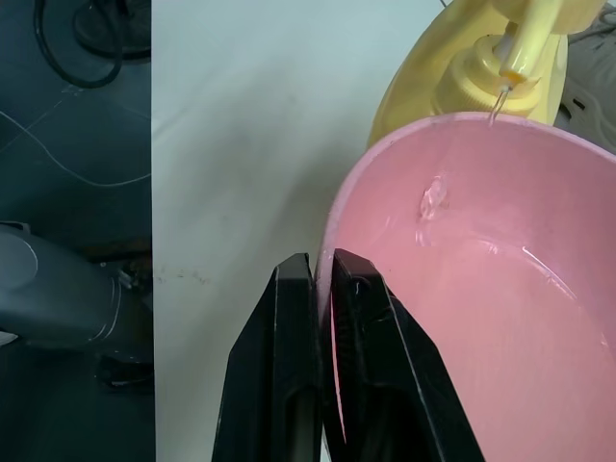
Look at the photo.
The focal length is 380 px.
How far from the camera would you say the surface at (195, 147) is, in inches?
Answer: 12.2 inches
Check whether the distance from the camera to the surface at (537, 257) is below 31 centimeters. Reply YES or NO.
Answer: YES
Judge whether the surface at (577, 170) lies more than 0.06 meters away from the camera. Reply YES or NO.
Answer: YES
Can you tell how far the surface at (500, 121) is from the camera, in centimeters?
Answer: 11.7 centimeters
